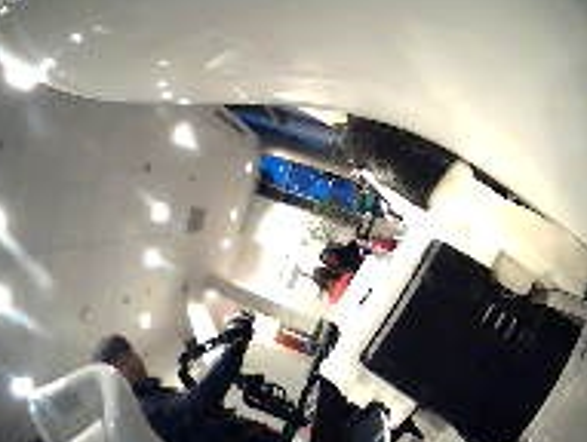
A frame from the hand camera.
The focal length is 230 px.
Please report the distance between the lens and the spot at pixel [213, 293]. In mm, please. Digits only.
6001
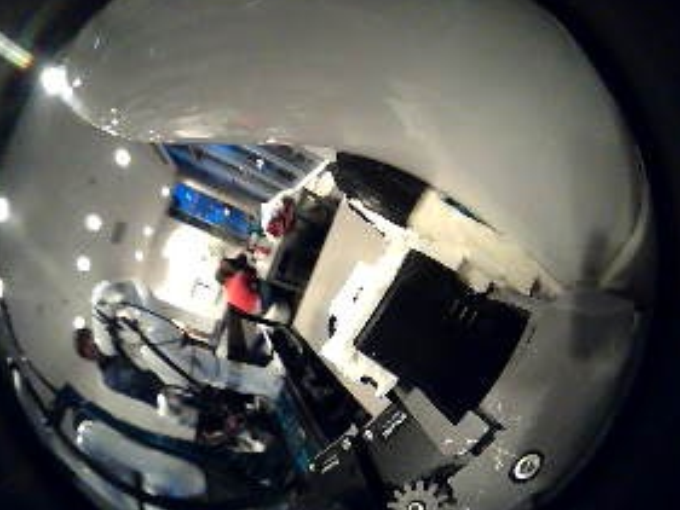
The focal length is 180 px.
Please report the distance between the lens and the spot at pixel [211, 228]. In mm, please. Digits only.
5356
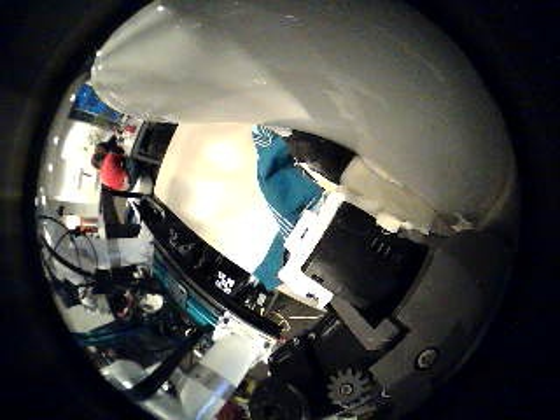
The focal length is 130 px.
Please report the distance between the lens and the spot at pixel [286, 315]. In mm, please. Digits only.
921
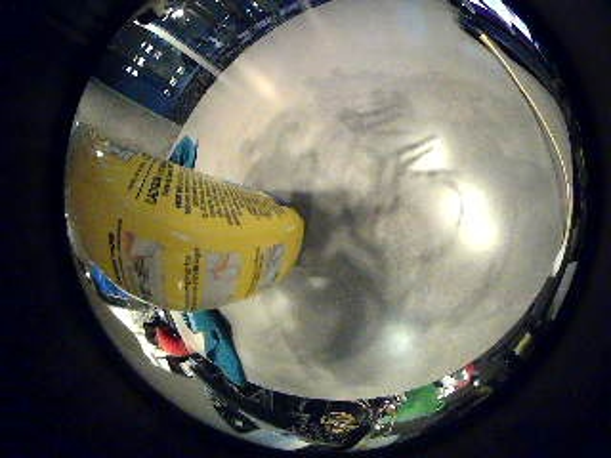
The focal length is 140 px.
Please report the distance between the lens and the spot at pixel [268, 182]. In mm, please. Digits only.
132
